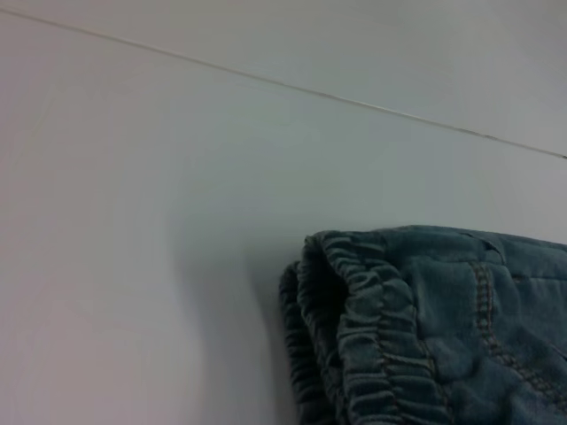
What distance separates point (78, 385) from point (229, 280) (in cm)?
8.2

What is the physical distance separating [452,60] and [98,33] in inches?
14.82

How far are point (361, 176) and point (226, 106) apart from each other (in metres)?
0.101

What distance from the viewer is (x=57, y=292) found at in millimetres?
221

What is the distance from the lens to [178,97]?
0.332 metres

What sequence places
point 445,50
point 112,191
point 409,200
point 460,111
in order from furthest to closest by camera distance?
1. point 445,50
2. point 460,111
3. point 409,200
4. point 112,191

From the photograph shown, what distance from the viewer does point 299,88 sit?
0.401m

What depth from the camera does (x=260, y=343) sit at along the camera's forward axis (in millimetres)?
245

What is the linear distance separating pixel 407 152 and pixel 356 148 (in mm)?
50

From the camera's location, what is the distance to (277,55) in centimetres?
41.8

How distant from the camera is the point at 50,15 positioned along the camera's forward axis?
33.0cm

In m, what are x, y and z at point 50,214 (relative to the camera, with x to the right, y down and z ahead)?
(-0.101, 0.000, 0.242)

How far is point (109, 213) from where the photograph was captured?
255 millimetres

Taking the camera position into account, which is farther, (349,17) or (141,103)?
(349,17)

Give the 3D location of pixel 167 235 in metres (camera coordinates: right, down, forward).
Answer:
(-0.053, 0.010, 0.261)

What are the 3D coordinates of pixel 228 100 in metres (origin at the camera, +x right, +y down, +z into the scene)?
(-0.032, -0.075, 0.352)

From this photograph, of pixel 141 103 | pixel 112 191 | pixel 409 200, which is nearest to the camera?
pixel 112 191

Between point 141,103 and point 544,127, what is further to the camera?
point 544,127

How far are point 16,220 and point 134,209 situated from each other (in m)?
0.051

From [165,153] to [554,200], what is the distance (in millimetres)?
340

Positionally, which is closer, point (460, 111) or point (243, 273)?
point (243, 273)

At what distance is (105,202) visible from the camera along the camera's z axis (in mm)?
258

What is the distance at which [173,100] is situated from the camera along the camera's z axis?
0.329 meters
